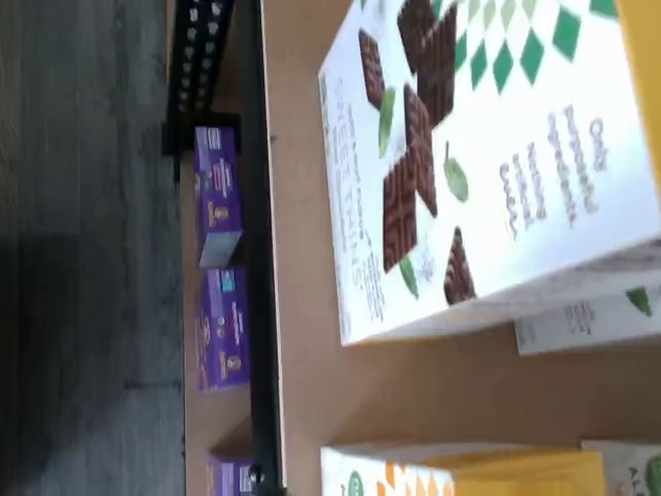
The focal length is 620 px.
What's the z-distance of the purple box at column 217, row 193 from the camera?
762 millimetres.
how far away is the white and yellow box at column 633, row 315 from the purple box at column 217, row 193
590 millimetres.
